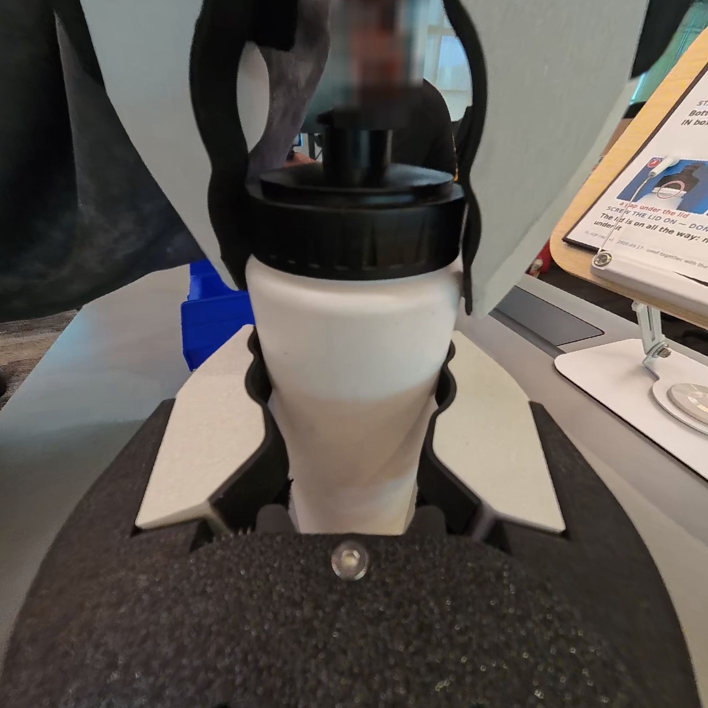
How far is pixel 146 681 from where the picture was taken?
38 mm

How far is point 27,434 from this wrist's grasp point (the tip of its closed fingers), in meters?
0.32

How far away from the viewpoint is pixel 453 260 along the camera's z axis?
80mm

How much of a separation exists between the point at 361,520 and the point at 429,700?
10.4cm

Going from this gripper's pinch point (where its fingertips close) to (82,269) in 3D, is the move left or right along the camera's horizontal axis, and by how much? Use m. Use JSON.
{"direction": "left", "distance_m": 0.247}

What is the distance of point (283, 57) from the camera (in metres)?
0.11

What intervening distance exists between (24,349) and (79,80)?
2.05 meters

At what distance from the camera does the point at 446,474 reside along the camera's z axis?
6.7 centimetres

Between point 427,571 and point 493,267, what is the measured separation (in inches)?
2.55

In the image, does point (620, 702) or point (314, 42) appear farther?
point (314, 42)

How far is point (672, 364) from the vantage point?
337 millimetres

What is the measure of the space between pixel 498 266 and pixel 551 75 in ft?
0.11

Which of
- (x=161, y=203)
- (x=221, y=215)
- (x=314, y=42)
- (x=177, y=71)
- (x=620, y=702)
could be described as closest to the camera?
(x=620, y=702)

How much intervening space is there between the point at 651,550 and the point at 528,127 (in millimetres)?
271

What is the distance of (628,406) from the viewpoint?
28.9 cm

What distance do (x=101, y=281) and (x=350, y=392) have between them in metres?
0.33

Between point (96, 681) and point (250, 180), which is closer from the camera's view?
point (96, 681)

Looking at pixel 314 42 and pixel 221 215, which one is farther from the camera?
pixel 314 42

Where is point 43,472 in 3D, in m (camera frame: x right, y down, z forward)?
(-0.244, 0.093, 0.233)

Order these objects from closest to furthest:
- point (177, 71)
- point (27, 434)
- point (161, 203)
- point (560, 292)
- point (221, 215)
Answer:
point (177, 71)
point (221, 215)
point (161, 203)
point (27, 434)
point (560, 292)

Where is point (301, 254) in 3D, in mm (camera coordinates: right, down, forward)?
(-13, -24, 71)

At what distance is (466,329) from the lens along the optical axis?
0.41 m

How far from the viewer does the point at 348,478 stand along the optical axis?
0.382 ft

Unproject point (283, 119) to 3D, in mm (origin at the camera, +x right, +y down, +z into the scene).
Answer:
(-32, -107, 135)

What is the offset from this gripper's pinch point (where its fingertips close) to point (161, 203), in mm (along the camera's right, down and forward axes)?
(-147, -105, 85)

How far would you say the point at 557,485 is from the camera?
0.07 meters

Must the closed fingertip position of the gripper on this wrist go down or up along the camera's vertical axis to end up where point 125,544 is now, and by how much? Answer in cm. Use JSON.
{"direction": "down", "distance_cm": 4.5}
